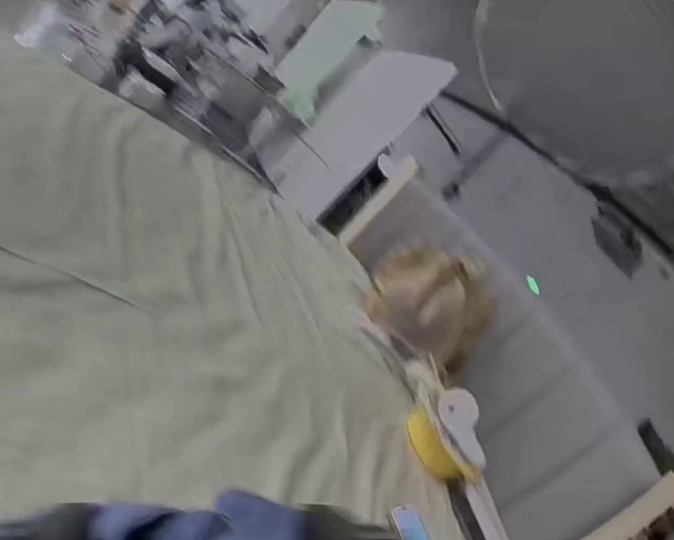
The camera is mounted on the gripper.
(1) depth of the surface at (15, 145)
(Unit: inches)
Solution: About 15.7 inches from the camera.
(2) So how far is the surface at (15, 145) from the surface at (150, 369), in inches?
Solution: Just about 14.1 inches.
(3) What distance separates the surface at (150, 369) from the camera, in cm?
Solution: Estimated at 31.1 centimetres.
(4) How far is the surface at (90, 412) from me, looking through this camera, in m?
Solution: Depth: 0.230 metres.
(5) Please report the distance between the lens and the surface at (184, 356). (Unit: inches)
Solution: I'd estimate 14.2 inches.
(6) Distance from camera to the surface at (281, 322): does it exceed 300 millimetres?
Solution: Yes.
